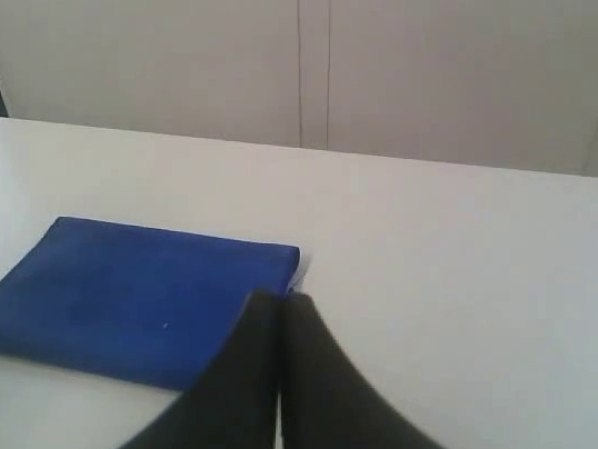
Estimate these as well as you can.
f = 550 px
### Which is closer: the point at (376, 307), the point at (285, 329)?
the point at (285, 329)

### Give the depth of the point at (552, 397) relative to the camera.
46 centimeters

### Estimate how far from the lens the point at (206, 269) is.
57 centimeters

